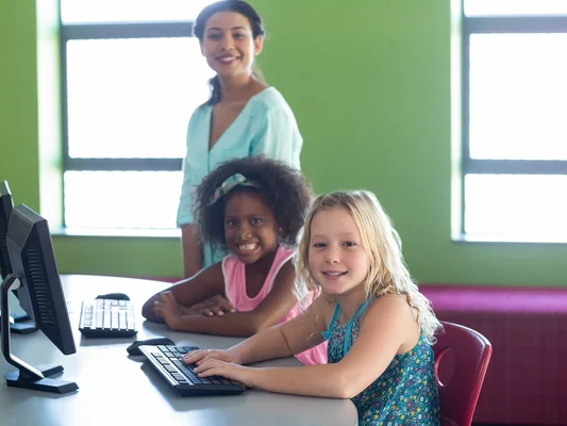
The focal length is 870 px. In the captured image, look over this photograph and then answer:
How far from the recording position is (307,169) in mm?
3866

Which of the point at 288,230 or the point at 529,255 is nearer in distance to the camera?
the point at 288,230

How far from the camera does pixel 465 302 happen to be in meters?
3.41

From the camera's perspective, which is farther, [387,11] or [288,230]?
[387,11]

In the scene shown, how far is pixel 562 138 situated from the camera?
3953 mm

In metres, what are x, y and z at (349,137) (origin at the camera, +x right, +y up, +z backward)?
(0.29, 0.33, -3.82)

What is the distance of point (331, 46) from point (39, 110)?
4.58 feet

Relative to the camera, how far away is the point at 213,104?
284 cm

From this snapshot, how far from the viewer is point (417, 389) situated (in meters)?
1.72

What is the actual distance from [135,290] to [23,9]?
200 centimetres

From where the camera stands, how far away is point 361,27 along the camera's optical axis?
3763 mm

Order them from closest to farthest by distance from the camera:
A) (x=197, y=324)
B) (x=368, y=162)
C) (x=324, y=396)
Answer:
(x=324, y=396) → (x=197, y=324) → (x=368, y=162)

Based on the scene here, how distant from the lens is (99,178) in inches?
169

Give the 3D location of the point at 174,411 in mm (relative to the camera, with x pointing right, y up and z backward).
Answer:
(-173, -316, -1386)

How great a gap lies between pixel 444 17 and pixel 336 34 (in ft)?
1.51

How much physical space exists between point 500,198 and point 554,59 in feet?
2.19

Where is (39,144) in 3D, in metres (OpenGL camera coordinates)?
(-1.14, 0.32, -4.06)

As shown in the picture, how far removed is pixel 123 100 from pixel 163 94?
0.67ft

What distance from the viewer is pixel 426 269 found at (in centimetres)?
385

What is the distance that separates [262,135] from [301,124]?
1.21 meters

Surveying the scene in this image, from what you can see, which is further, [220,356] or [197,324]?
[197,324]

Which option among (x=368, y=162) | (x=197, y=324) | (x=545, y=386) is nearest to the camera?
(x=197, y=324)

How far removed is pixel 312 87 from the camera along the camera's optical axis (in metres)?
3.81
